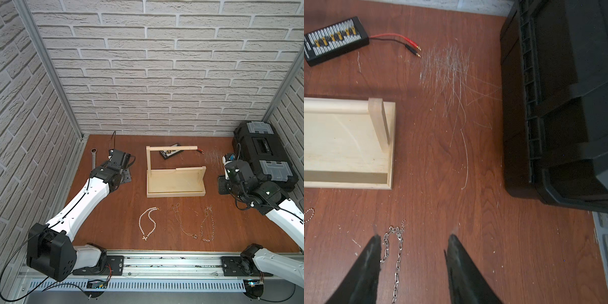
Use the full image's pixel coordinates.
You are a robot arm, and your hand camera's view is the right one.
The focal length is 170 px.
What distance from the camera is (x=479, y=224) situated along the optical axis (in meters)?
0.338

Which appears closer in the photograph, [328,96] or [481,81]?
[328,96]

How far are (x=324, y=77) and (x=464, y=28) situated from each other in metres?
0.362

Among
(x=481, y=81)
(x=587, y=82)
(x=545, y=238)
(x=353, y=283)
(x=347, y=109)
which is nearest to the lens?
(x=353, y=283)

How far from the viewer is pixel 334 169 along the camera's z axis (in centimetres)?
27.1

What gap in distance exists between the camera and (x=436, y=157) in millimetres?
343

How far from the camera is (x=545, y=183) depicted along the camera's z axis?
0.252 m

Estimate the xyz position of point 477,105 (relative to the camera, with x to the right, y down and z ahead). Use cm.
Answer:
(4.1, -9.7, 39.9)

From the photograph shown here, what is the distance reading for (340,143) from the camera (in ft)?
0.933

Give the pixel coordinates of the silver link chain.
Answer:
(399,260)

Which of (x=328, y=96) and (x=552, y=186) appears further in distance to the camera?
(x=328, y=96)

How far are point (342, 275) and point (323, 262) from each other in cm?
3.7

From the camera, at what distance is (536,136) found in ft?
0.911

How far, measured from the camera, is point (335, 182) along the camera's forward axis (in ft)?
0.872

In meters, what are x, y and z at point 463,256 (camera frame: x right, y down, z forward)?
(0.002, 0.043, 0.079)

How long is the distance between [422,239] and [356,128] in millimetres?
230

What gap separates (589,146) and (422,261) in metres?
0.272

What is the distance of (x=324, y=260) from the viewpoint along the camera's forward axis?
0.779ft
